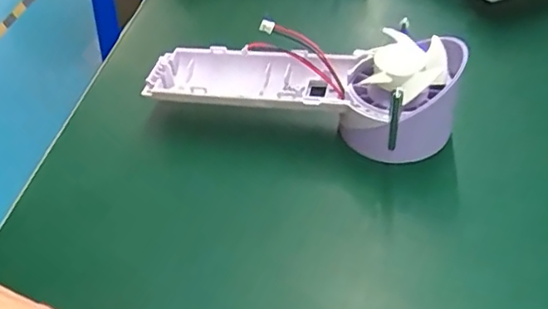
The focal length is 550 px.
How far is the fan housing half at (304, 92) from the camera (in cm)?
31.6
